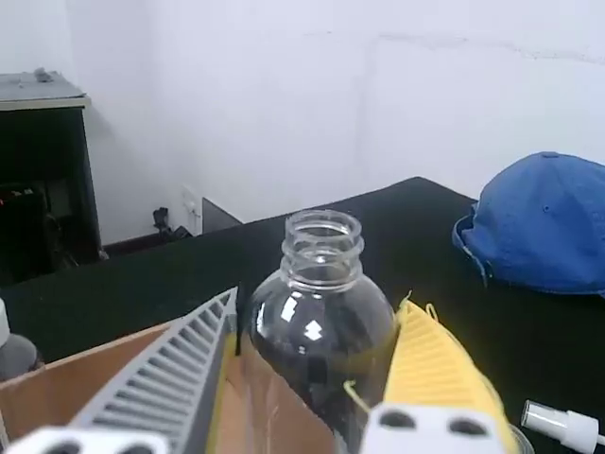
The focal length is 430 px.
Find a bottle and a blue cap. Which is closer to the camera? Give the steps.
Bottle: at (320, 323), depth ≈ 10.6 cm
Blue cap: at (542, 224), depth ≈ 40.3 cm
Comparison: 10.6 < 40.3
Answer: bottle
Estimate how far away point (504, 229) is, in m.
0.418
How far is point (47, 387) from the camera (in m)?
0.239
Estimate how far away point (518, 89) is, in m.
0.578
